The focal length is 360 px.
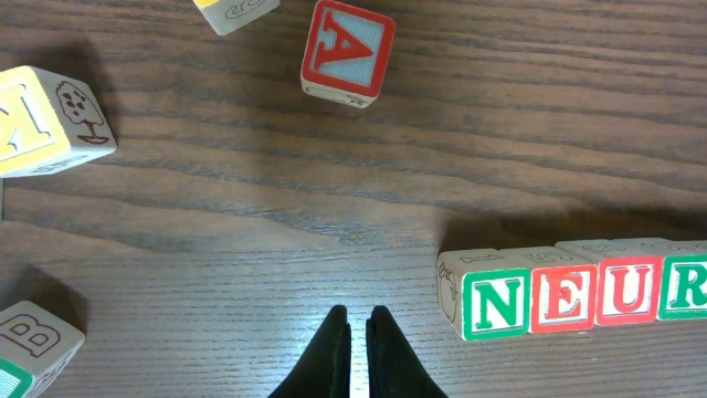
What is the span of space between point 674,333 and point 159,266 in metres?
0.269

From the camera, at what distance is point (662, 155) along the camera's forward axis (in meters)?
0.181

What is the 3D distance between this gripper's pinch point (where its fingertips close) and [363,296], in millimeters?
78

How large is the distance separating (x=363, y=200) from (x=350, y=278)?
3.7 centimetres

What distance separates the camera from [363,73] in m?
0.129

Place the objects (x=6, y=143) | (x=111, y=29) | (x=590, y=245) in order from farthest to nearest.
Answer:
(x=590, y=245)
(x=111, y=29)
(x=6, y=143)

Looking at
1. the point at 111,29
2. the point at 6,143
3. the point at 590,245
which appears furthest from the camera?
the point at 590,245

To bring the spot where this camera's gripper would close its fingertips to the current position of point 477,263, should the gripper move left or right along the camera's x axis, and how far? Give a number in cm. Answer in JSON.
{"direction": "right", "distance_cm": 5.3}

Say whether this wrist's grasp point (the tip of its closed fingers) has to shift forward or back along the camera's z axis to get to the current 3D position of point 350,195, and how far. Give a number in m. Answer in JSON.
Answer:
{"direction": "forward", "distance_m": 0.069}

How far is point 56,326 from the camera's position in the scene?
0.496ft

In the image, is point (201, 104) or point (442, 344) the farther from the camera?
point (442, 344)

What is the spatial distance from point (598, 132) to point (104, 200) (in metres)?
0.230

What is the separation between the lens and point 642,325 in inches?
7.59

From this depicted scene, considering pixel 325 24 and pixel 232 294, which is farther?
pixel 232 294

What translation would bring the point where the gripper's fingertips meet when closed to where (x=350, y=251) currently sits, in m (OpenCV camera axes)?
(-0.002, -0.009, 0.073)

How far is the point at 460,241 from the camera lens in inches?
6.85

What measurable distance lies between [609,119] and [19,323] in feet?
0.904

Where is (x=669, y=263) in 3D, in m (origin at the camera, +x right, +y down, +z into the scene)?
(0.137, 0.028, 0.155)

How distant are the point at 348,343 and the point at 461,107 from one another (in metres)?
0.124

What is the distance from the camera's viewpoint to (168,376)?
0.166 metres

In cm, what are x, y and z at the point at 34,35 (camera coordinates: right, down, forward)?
(-12.8, -6.5, 14.1)

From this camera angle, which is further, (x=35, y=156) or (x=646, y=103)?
(x=646, y=103)

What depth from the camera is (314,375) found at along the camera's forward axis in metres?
0.060

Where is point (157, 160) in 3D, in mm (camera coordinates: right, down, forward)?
(-85, -16, 153)

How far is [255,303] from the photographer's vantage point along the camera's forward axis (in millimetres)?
166

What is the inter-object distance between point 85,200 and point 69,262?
0.028 m

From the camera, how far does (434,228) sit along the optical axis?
0.171 metres
